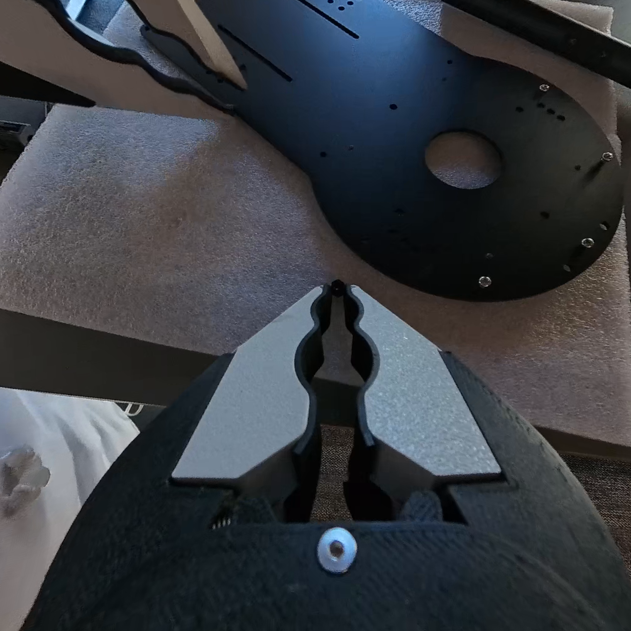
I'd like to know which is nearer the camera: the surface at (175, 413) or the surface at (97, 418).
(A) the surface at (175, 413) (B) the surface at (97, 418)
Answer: (A) the surface at (175, 413)
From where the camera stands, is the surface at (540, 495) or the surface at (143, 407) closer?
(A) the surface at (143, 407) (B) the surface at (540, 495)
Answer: (B) the surface at (540, 495)
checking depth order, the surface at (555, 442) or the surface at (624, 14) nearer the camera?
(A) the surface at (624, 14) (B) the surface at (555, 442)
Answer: (B) the surface at (555, 442)
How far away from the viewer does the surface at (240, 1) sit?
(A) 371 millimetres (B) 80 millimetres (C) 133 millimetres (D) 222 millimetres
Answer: (D) 222 millimetres
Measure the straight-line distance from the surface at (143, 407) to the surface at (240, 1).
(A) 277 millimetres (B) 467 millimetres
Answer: (A) 277 millimetres
